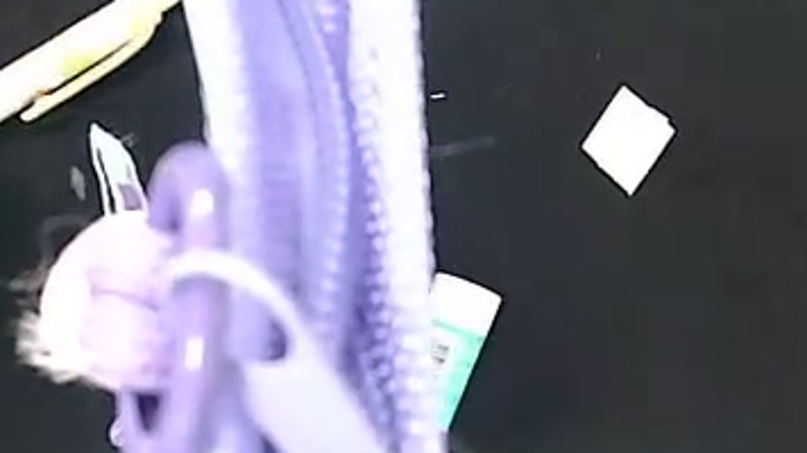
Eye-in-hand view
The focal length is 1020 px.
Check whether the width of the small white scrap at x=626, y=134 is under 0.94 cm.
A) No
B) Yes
A

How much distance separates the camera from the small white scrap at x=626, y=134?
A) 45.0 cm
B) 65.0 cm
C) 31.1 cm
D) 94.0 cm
C

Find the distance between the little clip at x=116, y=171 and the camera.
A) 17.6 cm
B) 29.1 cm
B

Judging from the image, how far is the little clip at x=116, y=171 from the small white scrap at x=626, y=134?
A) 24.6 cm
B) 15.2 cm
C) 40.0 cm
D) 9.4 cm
B

